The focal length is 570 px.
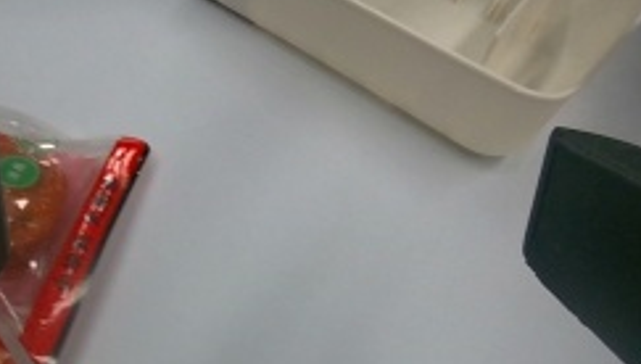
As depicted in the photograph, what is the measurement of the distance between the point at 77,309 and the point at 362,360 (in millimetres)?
106

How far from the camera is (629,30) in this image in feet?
0.831

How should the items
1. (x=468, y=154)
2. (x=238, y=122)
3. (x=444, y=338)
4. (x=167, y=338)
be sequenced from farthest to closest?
(x=468, y=154)
(x=238, y=122)
(x=444, y=338)
(x=167, y=338)

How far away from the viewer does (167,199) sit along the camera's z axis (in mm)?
240

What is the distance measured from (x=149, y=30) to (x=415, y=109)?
0.489ft

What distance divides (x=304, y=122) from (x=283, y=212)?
5.8 cm

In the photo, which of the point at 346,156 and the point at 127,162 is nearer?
the point at 127,162

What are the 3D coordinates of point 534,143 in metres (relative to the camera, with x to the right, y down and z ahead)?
(0.111, -0.020, 0.323)

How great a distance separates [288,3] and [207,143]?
8.8 centimetres

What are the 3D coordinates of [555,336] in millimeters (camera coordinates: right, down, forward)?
(93, 62, 248)

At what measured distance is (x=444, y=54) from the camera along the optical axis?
26.3 centimetres

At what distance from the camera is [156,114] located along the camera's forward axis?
26.9 centimetres

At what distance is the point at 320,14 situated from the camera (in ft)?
0.946

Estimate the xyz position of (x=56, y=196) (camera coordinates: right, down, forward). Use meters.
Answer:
(-0.102, 0.006, 0.209)

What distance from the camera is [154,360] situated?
19.6cm

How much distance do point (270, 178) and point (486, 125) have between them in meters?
0.103

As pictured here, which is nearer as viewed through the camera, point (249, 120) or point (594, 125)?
point (249, 120)

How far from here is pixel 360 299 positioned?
0.234 m

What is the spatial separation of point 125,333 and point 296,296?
0.067 m

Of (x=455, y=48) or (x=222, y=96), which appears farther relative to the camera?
(x=455, y=48)

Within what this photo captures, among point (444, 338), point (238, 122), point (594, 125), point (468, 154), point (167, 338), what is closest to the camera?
point (167, 338)

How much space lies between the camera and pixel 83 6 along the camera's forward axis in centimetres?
30.6

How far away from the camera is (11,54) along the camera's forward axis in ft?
0.885
